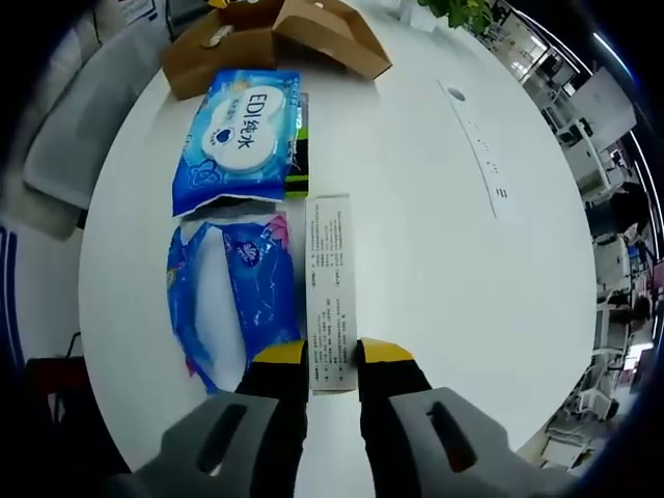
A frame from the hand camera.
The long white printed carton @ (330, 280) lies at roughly 12.2 centimeters from the camera.
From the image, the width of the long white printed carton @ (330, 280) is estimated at 2.7 centimeters.
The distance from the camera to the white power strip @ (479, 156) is 25.1 centimeters.
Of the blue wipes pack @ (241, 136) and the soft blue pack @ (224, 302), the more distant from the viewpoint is the blue wipes pack.
